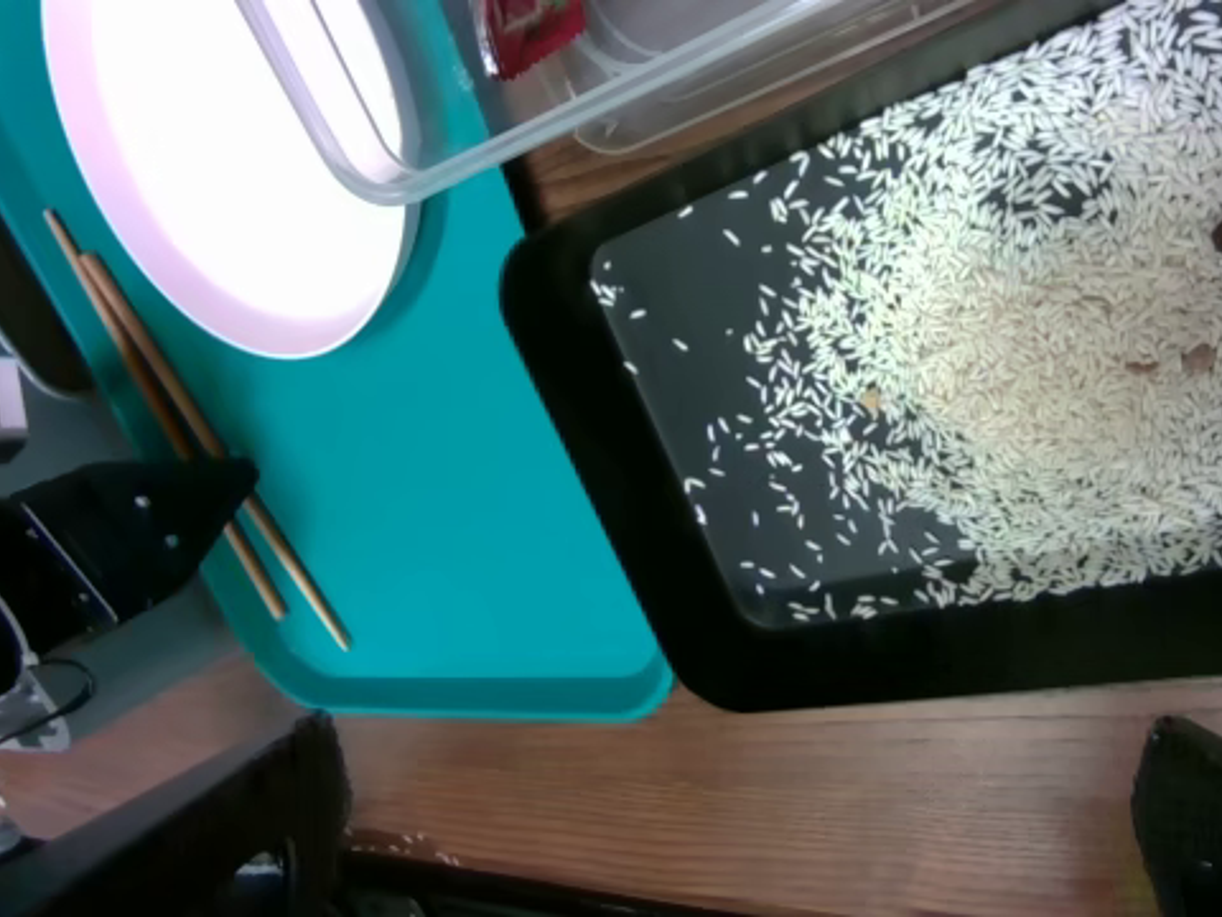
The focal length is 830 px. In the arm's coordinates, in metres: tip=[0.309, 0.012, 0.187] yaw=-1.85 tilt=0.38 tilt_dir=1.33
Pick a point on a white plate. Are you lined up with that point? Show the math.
White plate: at (253, 240)
Where the gripper would land: (973, 323)
Error right in the image ≈ -0.307 m
Error up in the image ≈ 0.003 m
Image right, in the arm's axes = (cos(yaw), sin(yaw)) = (cos(-1.85), sin(-1.85)) = (-0.276, -0.961)
Image up, in the arm's axes = (-sin(yaw), cos(yaw)) = (0.961, -0.276)
Move = error right × image right + error up × image up = -0.307 × (-0.276, -0.961) + 0.003 × (0.961, -0.276) = (0.088, 0.294) m
Target = tip + move = (0.309, 0.012) + (0.088, 0.294) = (0.397, 0.306) m
Length of the move = √(0.088² + 0.294²) = 0.307 m
Lined up (within 0.02 m)? 0.307 ≥ 0.02, so no
